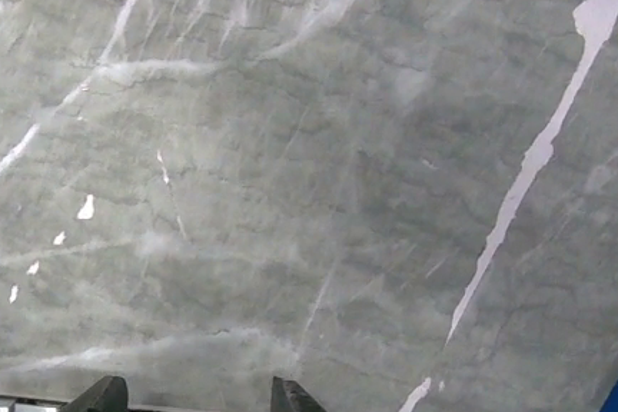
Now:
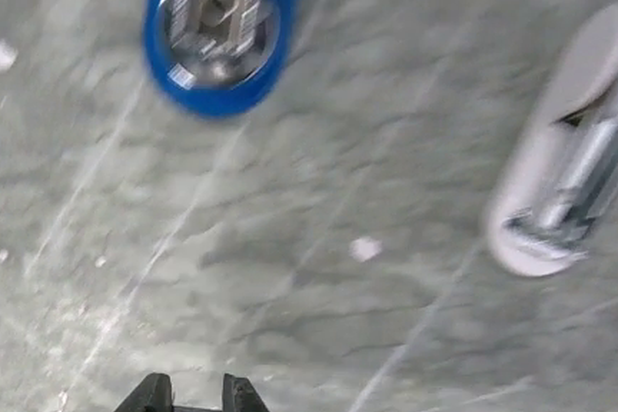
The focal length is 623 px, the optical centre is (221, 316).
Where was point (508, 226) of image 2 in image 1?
out of view
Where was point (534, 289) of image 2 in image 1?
out of view
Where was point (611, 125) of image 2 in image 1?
out of view
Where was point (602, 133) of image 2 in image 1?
out of view
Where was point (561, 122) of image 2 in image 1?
out of view
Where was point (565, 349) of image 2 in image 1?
out of view
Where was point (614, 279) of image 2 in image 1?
out of view
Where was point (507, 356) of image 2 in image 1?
out of view
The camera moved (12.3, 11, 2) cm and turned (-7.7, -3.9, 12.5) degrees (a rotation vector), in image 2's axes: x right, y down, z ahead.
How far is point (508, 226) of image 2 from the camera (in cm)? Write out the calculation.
In image 1: out of view, so can't triangulate
Depth ≈ 16.8 cm
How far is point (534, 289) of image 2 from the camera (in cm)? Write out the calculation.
In image 1: out of view, so can't triangulate
Depth ≈ 18.0 cm
